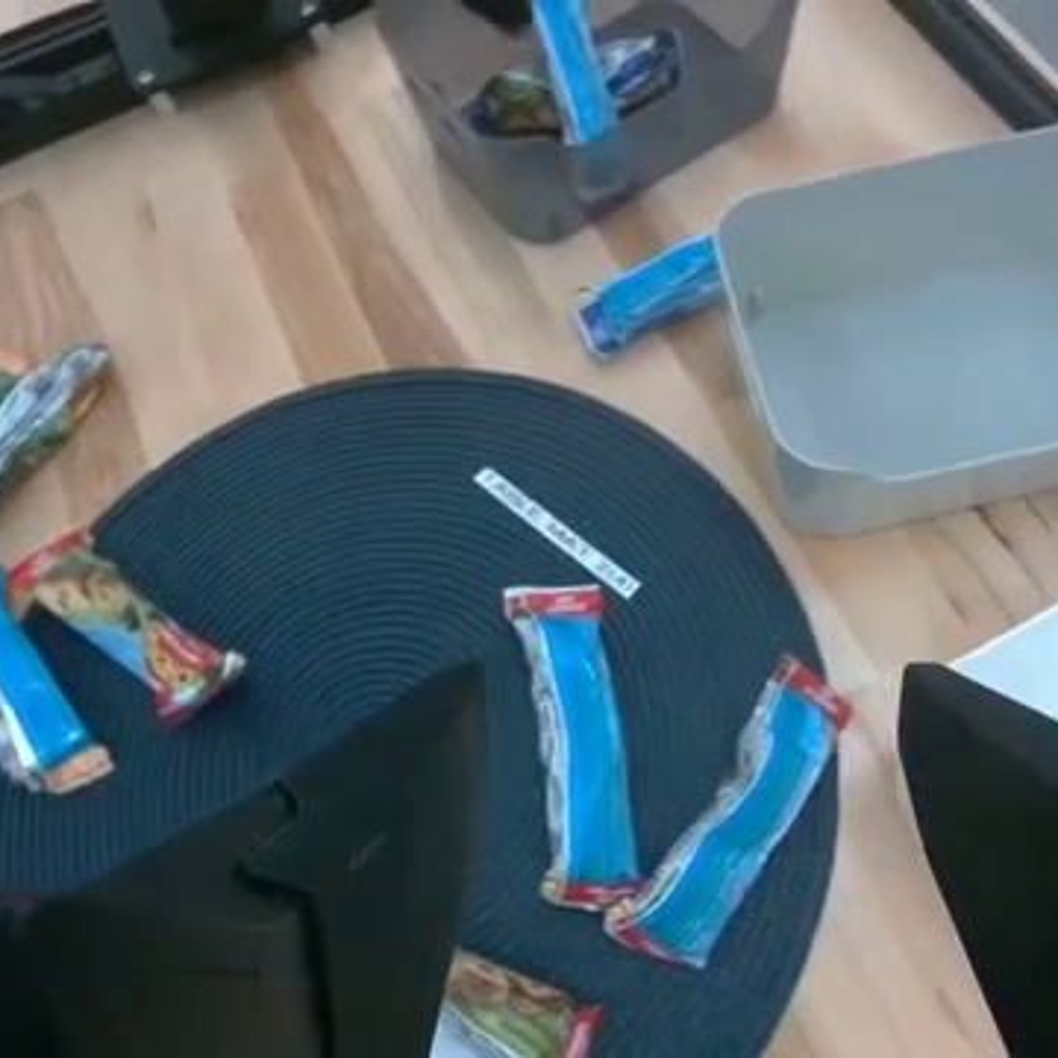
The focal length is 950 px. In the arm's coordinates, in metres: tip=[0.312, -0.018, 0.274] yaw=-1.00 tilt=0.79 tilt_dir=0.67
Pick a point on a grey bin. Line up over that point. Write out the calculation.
Grey bin: pixel (985, 339)
Going straight down, the gripper lands at: (709, 885)
Gap right in the image: about 0.143 m
Gap up in the image: about 0.247 m
Image right, in the arm's axes = (cos(yaw), sin(yaw)) = (cos(-1.00), sin(-1.00)) = (0.540, -0.841)
Image up, in the arm's axes = (-sin(yaw), cos(yaw)) = (0.841, 0.540)
Move = gap right * image right + gap up * image up = 0.143 * (0.540, -0.841) + 0.247 * (0.841, 0.540) = (0.285, 0.013) m
Goal = tip + move = (0.312, -0.018) + (0.285, 0.013) = (0.597, -0.005) m
Length of the move = sqrt(0.285^2 + 0.013^2) = 0.285 m
Lined up already (within 0.02 m)? 0.285 >= 0.02, so no
